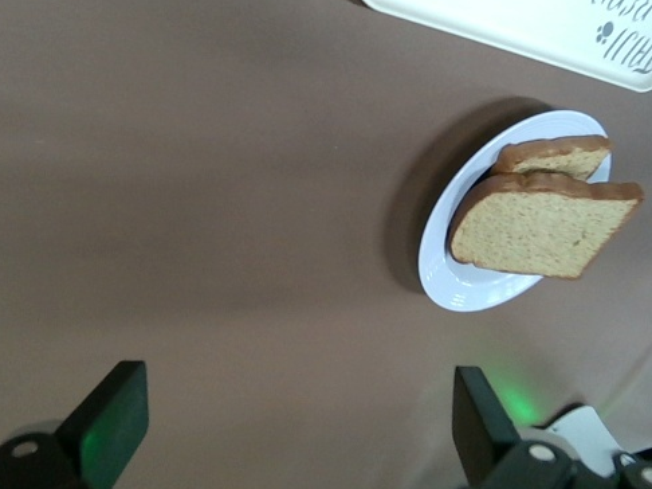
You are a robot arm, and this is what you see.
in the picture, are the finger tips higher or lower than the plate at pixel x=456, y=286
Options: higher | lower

lower

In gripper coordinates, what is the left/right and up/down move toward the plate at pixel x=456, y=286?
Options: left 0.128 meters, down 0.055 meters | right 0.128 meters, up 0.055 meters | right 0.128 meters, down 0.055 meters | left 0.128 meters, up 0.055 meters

right 0.128 meters, down 0.055 meters

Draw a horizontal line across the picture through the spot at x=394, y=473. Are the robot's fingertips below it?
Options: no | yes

no

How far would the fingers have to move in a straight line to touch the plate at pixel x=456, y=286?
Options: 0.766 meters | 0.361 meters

0.361 meters

